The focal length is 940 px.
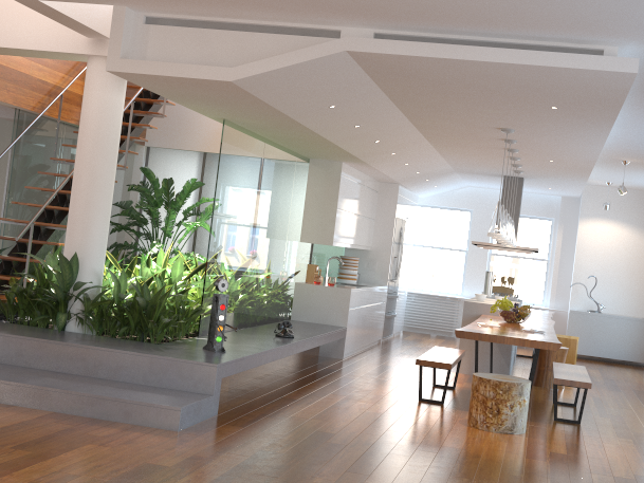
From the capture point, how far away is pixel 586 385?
7831mm

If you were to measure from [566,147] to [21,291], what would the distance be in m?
5.23

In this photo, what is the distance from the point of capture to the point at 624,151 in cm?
1027

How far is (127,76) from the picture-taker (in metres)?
6.45

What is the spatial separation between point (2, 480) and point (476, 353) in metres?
4.57

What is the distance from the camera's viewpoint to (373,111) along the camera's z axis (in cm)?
795

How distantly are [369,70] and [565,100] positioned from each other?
1.46m

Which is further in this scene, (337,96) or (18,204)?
(18,204)

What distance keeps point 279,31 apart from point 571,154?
4.56 meters

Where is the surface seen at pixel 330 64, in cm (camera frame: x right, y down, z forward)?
(6, -117, 620)

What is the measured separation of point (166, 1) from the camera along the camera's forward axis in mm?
6012

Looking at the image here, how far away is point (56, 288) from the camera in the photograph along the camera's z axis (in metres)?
7.36

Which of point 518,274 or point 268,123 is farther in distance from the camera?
point 518,274

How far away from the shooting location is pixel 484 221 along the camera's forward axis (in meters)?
15.5

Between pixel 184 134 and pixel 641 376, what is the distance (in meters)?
6.90

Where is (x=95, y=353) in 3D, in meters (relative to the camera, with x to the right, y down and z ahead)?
(-1.61, 0.80, 6.81)

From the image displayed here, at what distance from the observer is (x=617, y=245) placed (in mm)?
14474

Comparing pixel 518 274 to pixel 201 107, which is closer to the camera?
pixel 201 107

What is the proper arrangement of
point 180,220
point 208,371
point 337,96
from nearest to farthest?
point 208,371
point 337,96
point 180,220

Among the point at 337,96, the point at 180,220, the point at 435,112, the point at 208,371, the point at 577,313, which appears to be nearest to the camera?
the point at 208,371

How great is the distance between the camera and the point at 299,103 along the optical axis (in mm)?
7097

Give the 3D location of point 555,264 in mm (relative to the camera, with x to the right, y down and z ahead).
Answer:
(3816, 380, 15131)

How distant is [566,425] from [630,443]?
655mm
